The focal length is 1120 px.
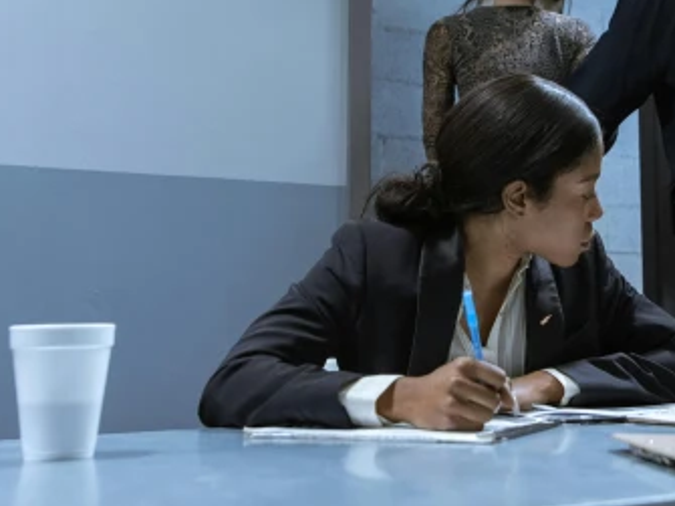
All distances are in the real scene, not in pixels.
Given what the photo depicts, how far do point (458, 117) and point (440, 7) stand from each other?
2.91m

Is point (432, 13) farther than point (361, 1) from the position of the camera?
Yes

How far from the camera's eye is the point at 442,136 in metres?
1.66

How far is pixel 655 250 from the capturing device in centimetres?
318

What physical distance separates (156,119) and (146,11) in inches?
10.0

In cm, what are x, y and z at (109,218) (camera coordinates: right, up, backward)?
(-50, 8, -258)

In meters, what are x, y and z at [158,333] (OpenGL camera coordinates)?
(-0.40, -0.18, -2.62)

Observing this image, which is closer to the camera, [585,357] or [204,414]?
[204,414]

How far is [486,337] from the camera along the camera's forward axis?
5.29 feet

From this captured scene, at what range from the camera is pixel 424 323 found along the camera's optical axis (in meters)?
1.50

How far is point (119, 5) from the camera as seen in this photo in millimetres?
2616

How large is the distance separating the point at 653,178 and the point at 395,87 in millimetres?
1406

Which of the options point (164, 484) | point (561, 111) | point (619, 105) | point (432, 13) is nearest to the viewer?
point (164, 484)

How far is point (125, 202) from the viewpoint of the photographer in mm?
2599

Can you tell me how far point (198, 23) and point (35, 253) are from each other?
0.65 metres

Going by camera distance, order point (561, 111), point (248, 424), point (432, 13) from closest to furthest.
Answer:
1. point (248, 424)
2. point (561, 111)
3. point (432, 13)

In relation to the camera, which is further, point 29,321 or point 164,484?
point 29,321

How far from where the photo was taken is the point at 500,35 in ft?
8.99

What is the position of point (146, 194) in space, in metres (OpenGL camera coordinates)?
(-0.43, 0.14, -2.62)

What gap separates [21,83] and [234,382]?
1411 millimetres

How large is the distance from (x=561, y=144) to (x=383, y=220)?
0.28m

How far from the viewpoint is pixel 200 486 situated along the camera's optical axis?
81 centimetres

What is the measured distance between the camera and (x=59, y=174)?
254cm
